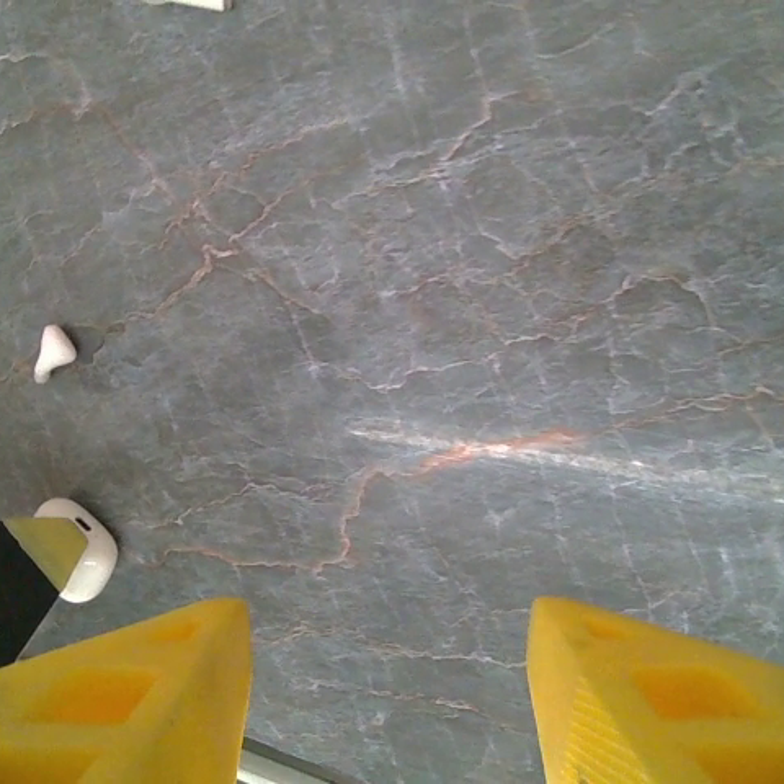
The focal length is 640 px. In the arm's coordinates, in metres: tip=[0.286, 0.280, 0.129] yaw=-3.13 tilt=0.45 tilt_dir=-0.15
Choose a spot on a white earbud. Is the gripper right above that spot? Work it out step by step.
White earbud: pixel (56, 347)
Going straight down, the gripper lands at: (552, 378)
Gap right in the picture ~ -0.192 m
Gap up in the picture ~ -0.013 m (measured in the arm's xy plane; from this camera angle, the point appears above the landing spot)
Picture right, in the arm's axes = (cos(yaw), sin(yaw)) = (cos(-3.13), sin(-3.13)) = (-1.000, -0.012)
Picture up, in the arm's axes = (-sin(yaw), cos(yaw)) = (0.012, -1.000)
Move = gap right * picture right + gap up * picture up = -0.192 * (-1.000, -0.012) + (-0.013) * (0.012, -1.000) = (0.192, 0.015) m
Target = tip + move = (0.286, 0.280) + (0.192, 0.015) = (0.478, 0.295) m
Length of the move = sqrt(0.192**2 + 0.015**2) = 0.193 m
Lined up (within 0.02 m)? 0.193 >= 0.02, so no
